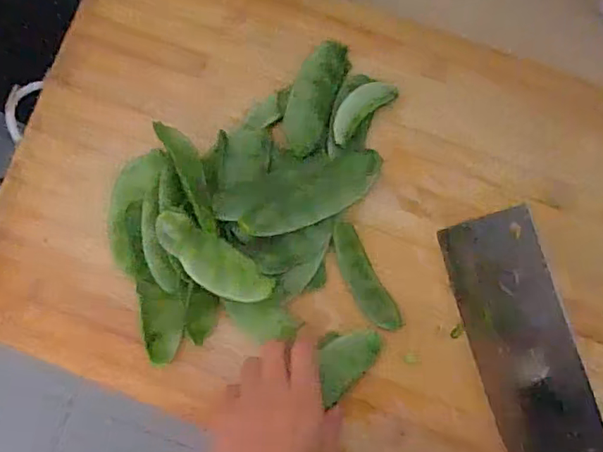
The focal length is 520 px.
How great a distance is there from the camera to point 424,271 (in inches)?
15.77

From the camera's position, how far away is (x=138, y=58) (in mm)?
425

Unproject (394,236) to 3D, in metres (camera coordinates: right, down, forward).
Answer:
(0.073, 0.009, 0.404)

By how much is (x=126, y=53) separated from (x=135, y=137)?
0.229 ft

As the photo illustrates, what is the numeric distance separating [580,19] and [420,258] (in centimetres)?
24.4

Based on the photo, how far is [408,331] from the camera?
1.305 feet

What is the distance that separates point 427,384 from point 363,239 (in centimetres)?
11.9

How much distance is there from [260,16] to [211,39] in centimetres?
4.5

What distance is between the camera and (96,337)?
1.344ft

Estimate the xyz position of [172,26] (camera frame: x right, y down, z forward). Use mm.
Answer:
(-107, -165, 426)

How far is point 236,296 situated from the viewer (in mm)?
388

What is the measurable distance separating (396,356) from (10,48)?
25.88 inches

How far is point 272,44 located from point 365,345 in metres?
0.256

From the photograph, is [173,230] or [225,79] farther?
[225,79]

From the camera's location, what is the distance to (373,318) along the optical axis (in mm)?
401

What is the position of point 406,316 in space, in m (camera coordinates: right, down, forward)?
(0.081, 0.070, 0.400)

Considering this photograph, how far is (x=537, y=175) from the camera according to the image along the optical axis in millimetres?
405

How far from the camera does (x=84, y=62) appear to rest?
1.386ft

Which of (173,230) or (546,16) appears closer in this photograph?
(173,230)

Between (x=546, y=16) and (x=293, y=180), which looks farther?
(x=546, y=16)

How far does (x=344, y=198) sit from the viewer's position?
40.0 cm
